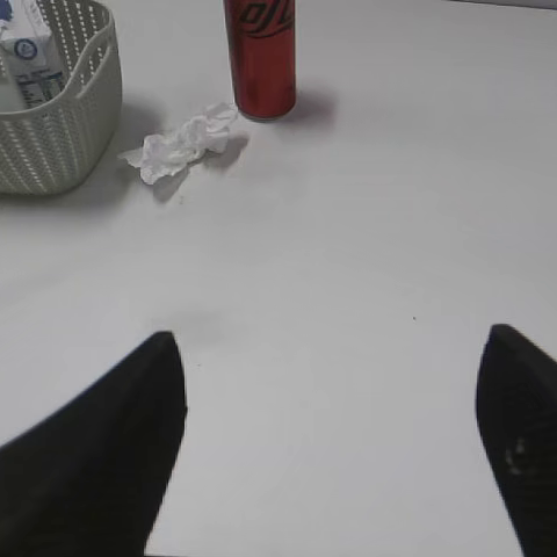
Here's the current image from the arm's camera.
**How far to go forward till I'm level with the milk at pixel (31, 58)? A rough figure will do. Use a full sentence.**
The forward offset of the milk at pixel (31, 58) from the gripper's fingertips along the approach axis is 35 centimeters.

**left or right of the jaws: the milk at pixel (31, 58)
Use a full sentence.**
To bring the tool in line with the milk at pixel (31, 58), nudge it left.

